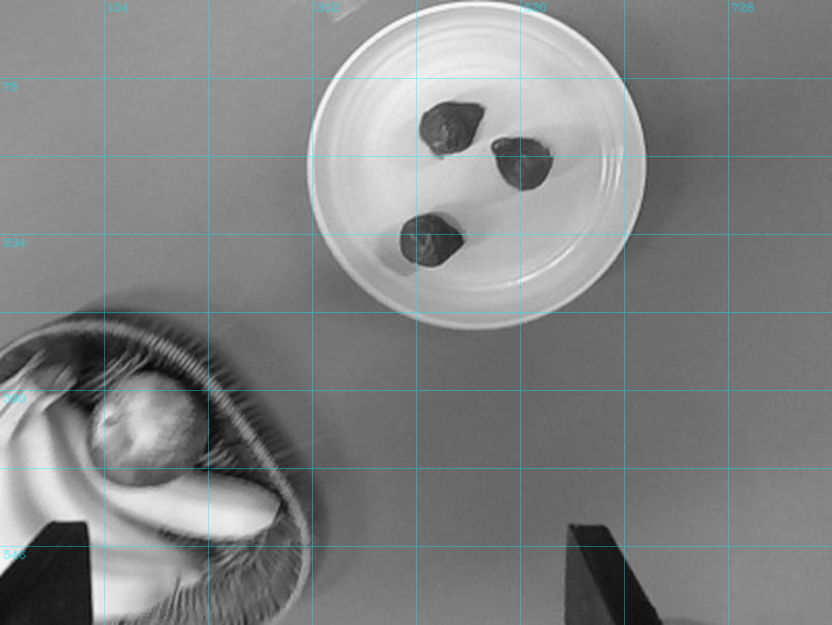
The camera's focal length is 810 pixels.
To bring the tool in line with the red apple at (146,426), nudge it left.
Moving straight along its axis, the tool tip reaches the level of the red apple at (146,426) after 0.33 metres.
